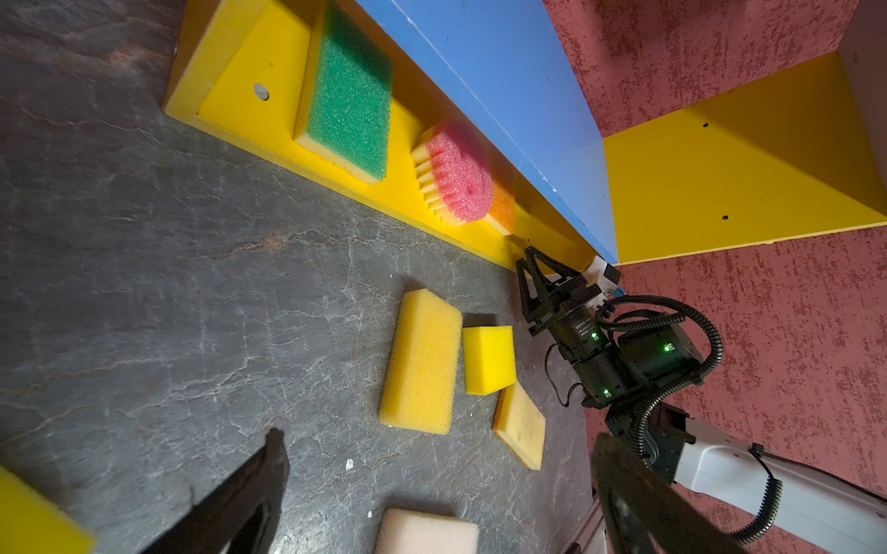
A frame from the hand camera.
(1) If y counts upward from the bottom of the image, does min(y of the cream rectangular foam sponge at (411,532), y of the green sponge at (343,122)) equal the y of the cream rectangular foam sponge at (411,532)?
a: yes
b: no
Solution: a: yes
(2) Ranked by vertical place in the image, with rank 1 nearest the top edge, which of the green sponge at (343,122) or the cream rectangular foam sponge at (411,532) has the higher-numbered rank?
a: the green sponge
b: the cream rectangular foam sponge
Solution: b: the cream rectangular foam sponge
